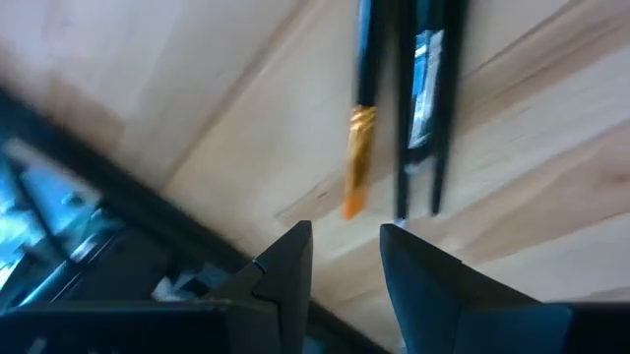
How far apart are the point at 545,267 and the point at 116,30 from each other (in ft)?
0.71

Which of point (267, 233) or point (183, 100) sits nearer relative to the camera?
point (183, 100)

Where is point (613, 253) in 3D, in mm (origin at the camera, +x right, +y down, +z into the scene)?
(127, 31, 135)

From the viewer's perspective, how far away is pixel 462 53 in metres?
0.10

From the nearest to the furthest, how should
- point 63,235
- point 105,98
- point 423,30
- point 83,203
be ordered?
1. point 423,30
2. point 105,98
3. point 83,203
4. point 63,235

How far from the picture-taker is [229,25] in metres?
0.11

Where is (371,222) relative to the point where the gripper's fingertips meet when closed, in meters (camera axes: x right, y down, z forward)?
(0.017, 0.002, 0.050)

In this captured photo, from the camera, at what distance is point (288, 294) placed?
67mm

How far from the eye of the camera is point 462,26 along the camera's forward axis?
0.10 m

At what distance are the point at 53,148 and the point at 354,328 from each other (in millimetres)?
221

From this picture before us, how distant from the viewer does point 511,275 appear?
0.16 meters

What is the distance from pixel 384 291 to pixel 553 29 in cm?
15.7

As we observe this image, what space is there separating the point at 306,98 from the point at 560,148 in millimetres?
94

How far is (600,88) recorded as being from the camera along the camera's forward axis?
0.318 feet

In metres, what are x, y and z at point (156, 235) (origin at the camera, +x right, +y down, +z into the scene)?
(-0.091, 0.031, 0.179)

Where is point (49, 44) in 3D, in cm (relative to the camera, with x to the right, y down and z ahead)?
(-11.7, -5.9, 13.8)

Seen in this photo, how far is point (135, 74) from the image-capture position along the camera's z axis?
13.7 centimetres

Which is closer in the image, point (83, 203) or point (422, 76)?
point (422, 76)

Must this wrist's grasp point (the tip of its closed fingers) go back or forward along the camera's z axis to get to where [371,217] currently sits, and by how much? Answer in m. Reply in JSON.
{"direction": "forward", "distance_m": 0.048}

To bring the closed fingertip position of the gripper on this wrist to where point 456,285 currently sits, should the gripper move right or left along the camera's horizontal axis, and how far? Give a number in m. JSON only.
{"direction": "right", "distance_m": 0.018}

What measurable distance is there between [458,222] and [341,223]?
56mm

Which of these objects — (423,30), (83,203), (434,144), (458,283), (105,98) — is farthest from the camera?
(83,203)

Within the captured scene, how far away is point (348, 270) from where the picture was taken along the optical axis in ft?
0.63

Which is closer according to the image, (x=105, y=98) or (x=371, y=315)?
(x=105, y=98)

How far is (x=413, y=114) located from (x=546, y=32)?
0.143 feet

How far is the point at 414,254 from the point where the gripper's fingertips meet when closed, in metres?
0.03

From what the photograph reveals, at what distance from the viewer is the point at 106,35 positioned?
0.13m
